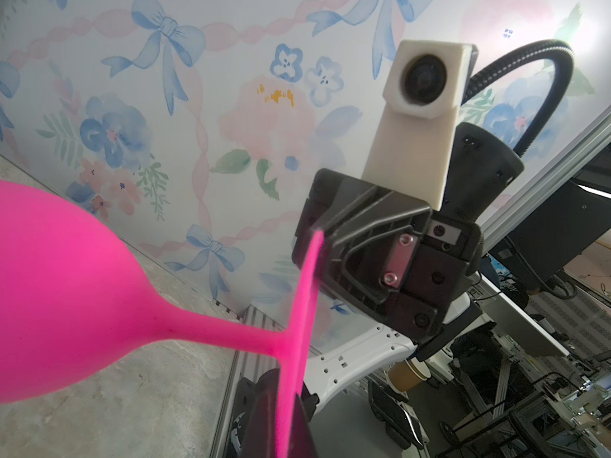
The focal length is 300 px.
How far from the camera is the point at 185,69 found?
0.565 metres

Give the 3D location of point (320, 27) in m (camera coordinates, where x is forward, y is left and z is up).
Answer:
(0.544, -0.023, 0.328)

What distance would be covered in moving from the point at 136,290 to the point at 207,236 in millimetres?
605

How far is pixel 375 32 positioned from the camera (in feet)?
1.792

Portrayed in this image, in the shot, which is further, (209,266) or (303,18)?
(209,266)

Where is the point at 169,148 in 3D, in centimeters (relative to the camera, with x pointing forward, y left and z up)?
(61.5, 28.8, 15.6)

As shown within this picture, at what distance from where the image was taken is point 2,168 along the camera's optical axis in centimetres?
51.3

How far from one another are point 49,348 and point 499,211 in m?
0.764

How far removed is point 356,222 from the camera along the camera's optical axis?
13.7 cm

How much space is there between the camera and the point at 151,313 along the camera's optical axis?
0.102 m

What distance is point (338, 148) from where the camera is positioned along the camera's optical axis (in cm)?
61.6

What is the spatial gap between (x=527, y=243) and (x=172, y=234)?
840 millimetres

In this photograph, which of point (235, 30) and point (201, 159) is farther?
point (201, 159)

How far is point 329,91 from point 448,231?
1.532ft

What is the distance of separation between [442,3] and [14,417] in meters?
0.798

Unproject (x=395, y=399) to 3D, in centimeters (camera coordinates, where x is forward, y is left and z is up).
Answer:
(88.6, -24.9, -45.7)

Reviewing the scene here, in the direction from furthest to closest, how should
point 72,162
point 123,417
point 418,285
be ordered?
point 72,162 > point 123,417 > point 418,285

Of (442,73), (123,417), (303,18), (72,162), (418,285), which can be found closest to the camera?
(442,73)

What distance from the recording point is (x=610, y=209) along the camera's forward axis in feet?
2.380

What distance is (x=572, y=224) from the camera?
0.749 meters

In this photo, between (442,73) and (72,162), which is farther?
(72,162)

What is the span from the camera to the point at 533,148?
63.3 cm

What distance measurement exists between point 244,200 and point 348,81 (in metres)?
0.299
